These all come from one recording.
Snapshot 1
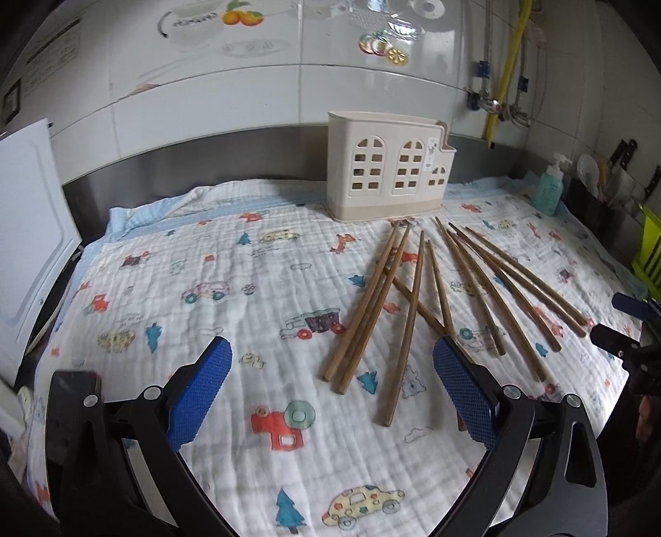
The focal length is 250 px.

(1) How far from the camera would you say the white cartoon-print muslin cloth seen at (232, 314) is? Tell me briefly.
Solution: Depth: 0.212 meters.
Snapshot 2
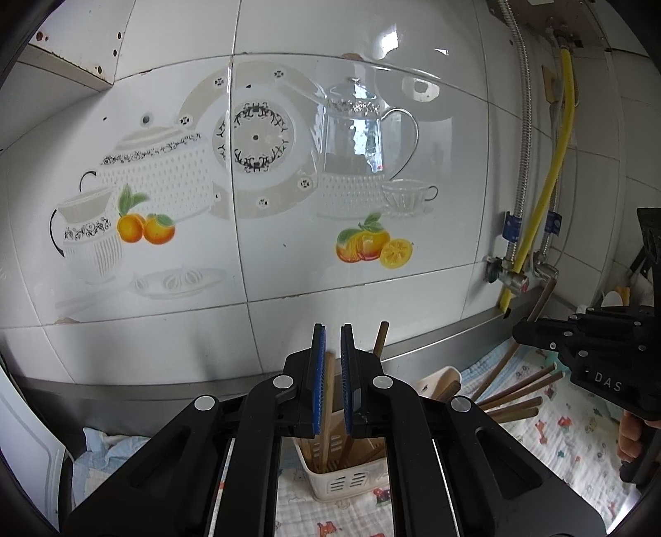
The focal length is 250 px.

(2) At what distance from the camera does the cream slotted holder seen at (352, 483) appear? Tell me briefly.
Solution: Somewhere near 0.198 meters.
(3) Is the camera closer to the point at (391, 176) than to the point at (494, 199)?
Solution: yep
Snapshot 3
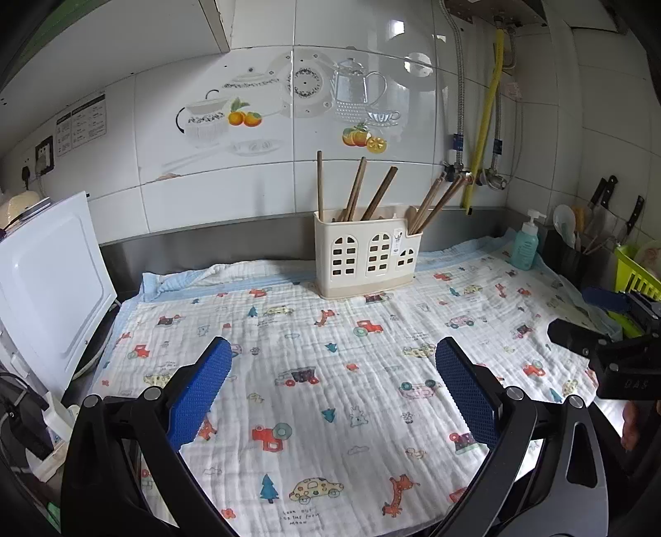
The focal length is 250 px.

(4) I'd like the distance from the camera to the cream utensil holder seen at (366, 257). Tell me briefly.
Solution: 0.423 meters, roughly.
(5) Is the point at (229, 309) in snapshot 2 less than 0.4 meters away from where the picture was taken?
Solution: yep
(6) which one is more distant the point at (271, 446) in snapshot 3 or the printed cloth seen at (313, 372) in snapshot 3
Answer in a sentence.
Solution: The printed cloth seen at (313, 372) in snapshot 3 is farther.
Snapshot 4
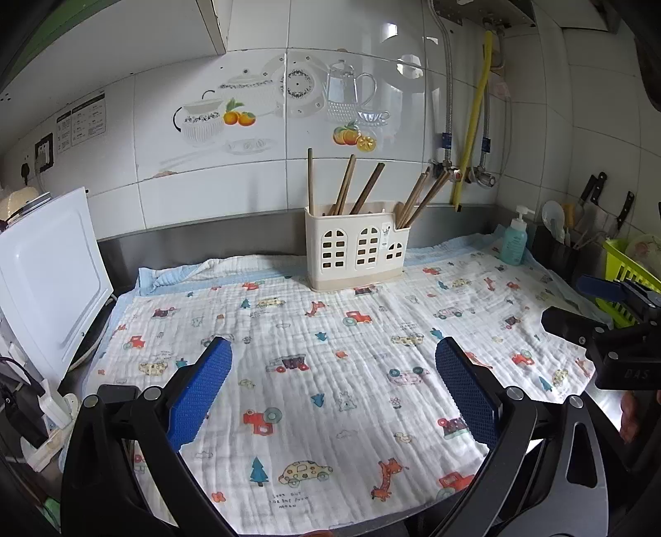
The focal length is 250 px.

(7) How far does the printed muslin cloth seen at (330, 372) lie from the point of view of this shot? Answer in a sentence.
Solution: The printed muslin cloth seen at (330, 372) sits about 0.300 meters away.
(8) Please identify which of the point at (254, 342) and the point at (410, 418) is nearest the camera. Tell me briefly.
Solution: Closer: the point at (410, 418)
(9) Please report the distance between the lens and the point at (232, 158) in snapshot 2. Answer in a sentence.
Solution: I'd estimate 0.200 meters.
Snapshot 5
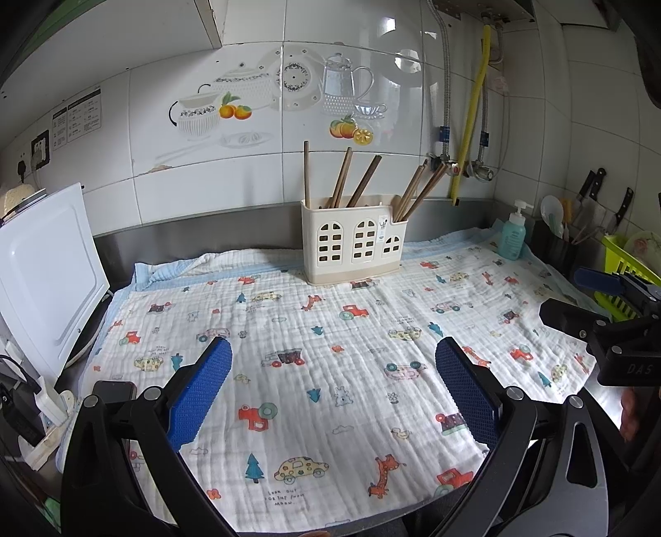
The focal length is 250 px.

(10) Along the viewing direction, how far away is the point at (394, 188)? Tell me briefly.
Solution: 0.585 meters, roughly.
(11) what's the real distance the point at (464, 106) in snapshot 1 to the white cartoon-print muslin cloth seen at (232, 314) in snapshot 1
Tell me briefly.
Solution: Roughly 0.590 meters.
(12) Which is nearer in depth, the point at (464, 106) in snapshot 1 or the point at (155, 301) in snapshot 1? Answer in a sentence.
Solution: The point at (155, 301) in snapshot 1 is the nearer one.
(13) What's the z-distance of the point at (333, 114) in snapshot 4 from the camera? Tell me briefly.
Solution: 0.463 meters, roughly.
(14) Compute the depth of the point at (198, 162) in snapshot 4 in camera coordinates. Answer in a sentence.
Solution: It's roughly 0.428 meters from the lens.
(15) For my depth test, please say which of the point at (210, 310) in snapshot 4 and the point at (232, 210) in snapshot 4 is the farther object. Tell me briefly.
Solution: Farther: the point at (232, 210) in snapshot 4
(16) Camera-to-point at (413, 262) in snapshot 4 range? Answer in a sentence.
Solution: The depth is 0.567 meters.
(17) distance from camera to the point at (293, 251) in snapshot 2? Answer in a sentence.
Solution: It's roughly 0.253 meters from the lens.
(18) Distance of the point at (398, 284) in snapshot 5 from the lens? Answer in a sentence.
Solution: It's about 0.460 meters away.
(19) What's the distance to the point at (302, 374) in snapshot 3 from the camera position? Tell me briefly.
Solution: About 0.301 meters.
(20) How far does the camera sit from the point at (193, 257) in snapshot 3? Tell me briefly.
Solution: 0.476 meters from the camera.
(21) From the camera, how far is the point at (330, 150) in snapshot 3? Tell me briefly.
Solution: 0.476 meters from the camera.
